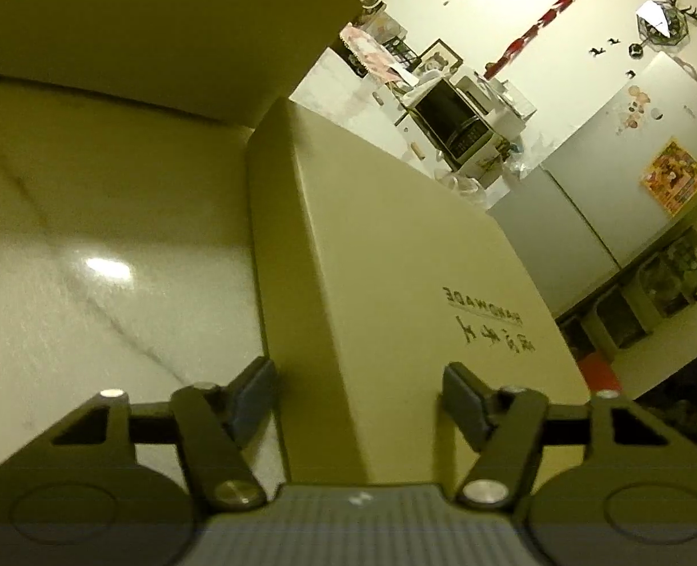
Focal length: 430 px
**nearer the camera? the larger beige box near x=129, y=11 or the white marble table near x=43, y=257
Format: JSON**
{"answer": "white marble table"}

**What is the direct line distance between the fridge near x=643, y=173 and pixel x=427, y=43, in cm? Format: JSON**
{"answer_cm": 168.2}

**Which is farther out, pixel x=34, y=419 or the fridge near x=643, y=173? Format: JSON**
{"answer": "fridge near x=643, y=173"}

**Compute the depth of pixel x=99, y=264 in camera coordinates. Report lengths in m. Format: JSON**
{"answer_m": 0.134}

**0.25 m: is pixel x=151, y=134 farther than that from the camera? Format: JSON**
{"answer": false}

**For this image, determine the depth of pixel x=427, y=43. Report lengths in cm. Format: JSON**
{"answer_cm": 228.4}

